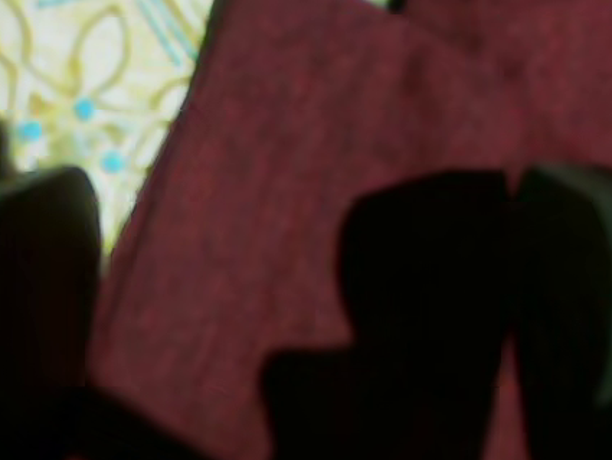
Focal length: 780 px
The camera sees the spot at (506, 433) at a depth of 13 cm.
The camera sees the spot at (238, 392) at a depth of 12 cm.
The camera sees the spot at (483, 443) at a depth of 13 cm.
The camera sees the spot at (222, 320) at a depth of 12 cm.
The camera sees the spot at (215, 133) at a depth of 12 cm.
